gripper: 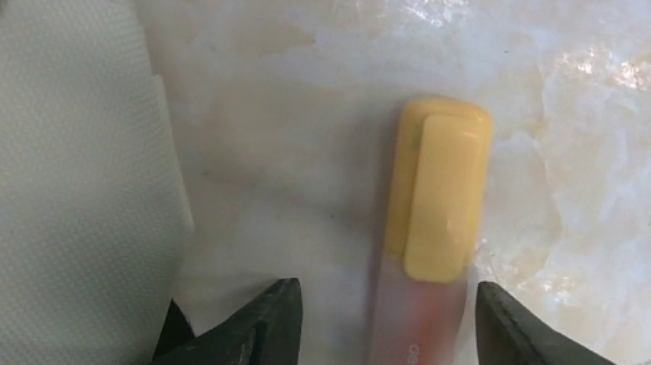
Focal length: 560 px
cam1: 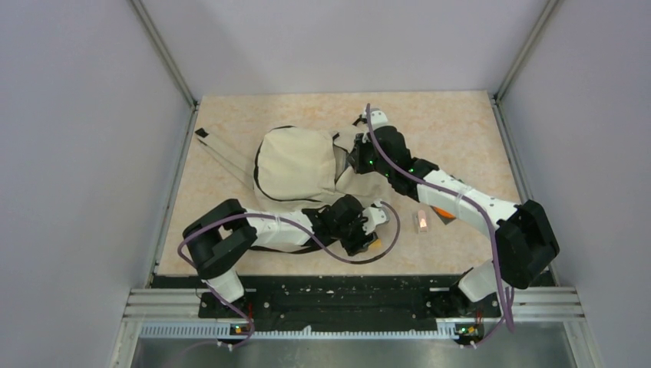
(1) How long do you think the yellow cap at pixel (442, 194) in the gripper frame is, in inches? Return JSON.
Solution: {"estimate_in": 1.9}
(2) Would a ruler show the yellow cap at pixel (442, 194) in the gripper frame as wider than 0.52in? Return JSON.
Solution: {"estimate": true}
